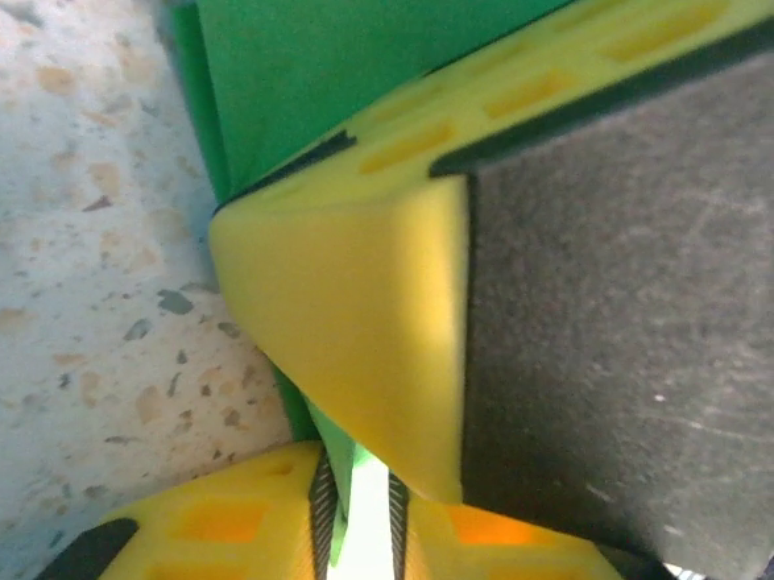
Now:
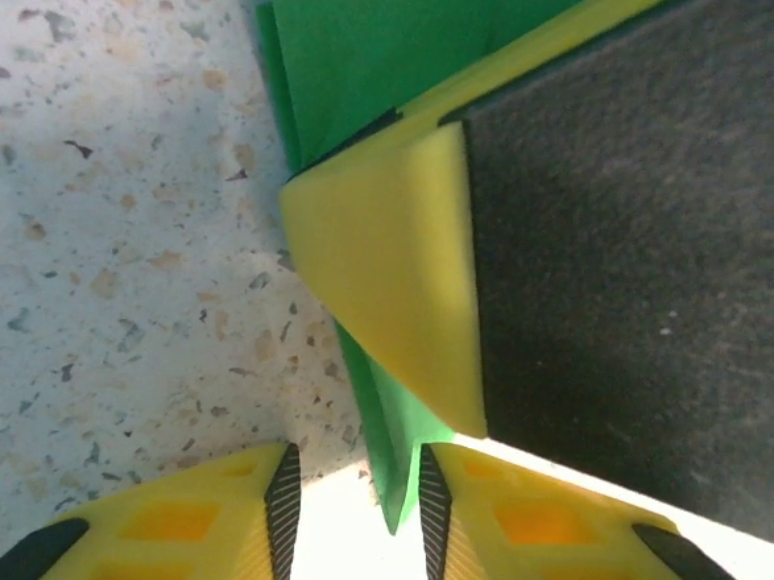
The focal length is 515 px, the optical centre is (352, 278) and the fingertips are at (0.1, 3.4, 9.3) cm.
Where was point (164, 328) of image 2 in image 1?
[10, 406]
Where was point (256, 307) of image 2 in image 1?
[135, 362]
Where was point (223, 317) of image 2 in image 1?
[92, 379]
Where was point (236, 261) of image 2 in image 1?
[104, 310]
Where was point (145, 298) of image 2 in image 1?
out of view
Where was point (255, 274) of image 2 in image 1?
[130, 323]
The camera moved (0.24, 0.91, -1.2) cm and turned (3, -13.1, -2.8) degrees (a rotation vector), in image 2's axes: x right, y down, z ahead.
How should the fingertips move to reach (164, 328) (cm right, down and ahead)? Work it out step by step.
Same point in image 1: (10, 406)
Lens distortion: small
With the camera's turn undone = (10, 406) rotated by (-3, 13.1, 2.8) degrees = (151, 406)
Parallax in y = 406 - 328 = 78 px
Pixels from centre = 406 - 278 = 128 px
Depth = (focal length × move down - pixels from centre × move ahead) / parallax = (515 × 0.91 - 128 × (-1.2)) / 78 = (468.65 - (-153.6)) / 78 = 622.25 / 78 = 8.0 cm
Right of the camera = (x - centre x) × depth / focal length = (164 - 352) × 8.0 / 515 = -2.9 cm
Down from the camera = (y - centre y) × depth / focal length = (328 - 278) × 8.0 / 515 = 0.8 cm
From the fingertips = (right, down, depth) - fingertips = (-2.9, 0.8, 8.0) - (0.1, 3.4, 9.3) = (-3.0, -2.6, -1.3) cm
Between the fingers? no
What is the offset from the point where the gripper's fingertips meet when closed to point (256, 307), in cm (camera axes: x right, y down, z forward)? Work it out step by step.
Same point in image 1: (135, 362)
Lens distortion: small
With the camera's turn undone = (135, 362) rotated by (-3, 13.1, 2.8) degrees = (258, 376)
Parallax in y = 376 - 307 = 69 px
Pixels from centre = 376 - 278 = 98 px
Depth = (focal length × move down - pixels from centre × move ahead) / parallax = (515 × 0.91 - 98 × (-1.2)) / 69 = (468.65 - (-117.6)) / 69 = 586.25 / 69 = 8.5 cm
Right of the camera = (x - centre x) × depth / focal length = (256 - 352) × 8.5 / 515 = -1.6 cm
Down from the camera = (y - centre y) × depth / focal length = (307 - 278) × 8.5 / 515 = 0.5 cm
From the fingertips = (right, down, depth) - fingertips = (-1.6, 0.5, 8.5) - (0.1, 3.4, 9.3) = (-1.7, -2.9, -0.8) cm
Between the fingers? no
